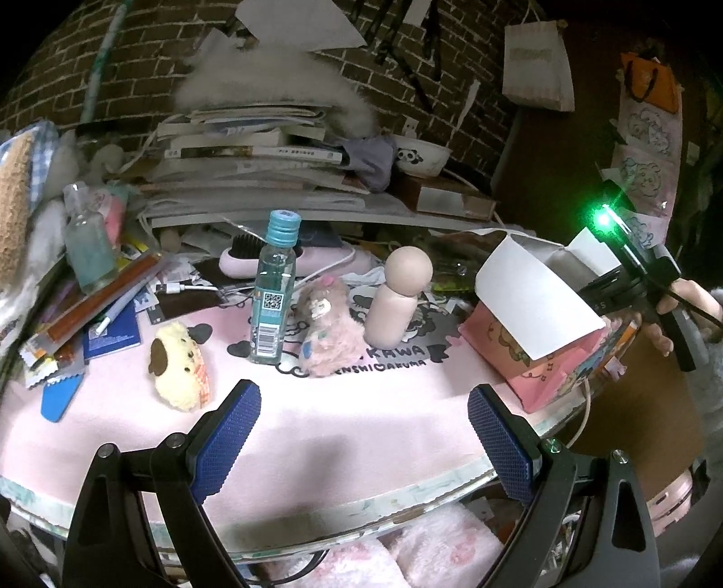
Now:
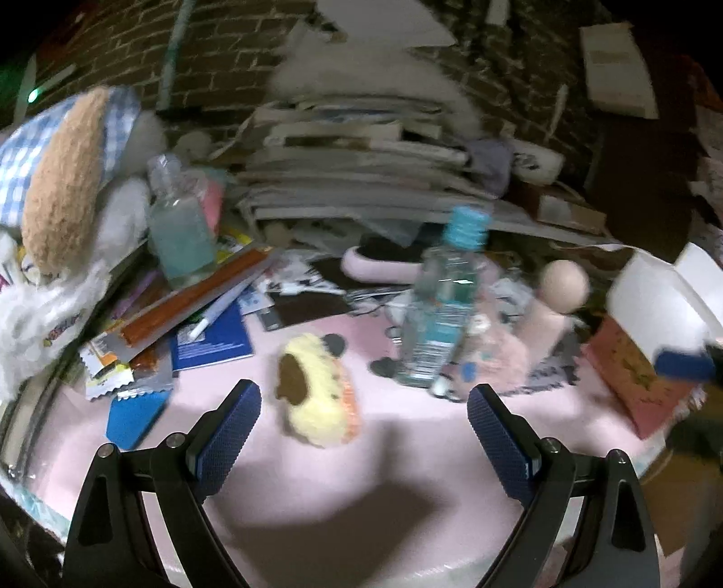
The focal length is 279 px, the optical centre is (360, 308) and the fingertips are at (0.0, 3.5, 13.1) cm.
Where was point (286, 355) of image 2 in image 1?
[155, 340]
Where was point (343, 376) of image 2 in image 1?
[197, 355]
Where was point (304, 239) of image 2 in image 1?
[194, 242]
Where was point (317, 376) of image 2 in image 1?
[175, 354]
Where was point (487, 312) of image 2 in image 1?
[331, 298]
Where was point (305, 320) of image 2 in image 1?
[183, 313]
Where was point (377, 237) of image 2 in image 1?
[246, 237]
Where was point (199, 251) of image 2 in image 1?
[102, 262]
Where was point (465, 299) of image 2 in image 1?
[278, 287]
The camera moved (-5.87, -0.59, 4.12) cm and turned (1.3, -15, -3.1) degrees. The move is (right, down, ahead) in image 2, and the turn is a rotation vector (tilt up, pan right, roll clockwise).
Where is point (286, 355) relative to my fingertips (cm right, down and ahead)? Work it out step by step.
Match in image 1: (155, 340)
Lens distortion: too large to triangulate
Estimated depth ≈ 14.4 cm
Right of the camera ≈ -4.0 cm
Down from the camera ≈ 2.5 cm
Offset = (right, down, depth) − fingertips = (-4.0, 2.5, 14.4) − (0.0, 3.5, 13.1) = (-4.0, -1.0, 1.3) cm
Between the fingers? no
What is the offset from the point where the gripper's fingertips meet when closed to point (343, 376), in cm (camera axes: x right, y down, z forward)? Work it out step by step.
Match in image 1: (197, 355)
Lens distortion: too large to triangulate
Estimated depth ≈ 15.4 cm
Right of the camera ≈ -1.0 cm
Down from the camera ≈ 3.9 cm
Offset = (right, down, depth) − fingertips = (-1.0, 3.9, 15.4) − (0.0, 3.5, 13.1) = (-1.0, 0.4, 2.3) cm
Between the fingers? no
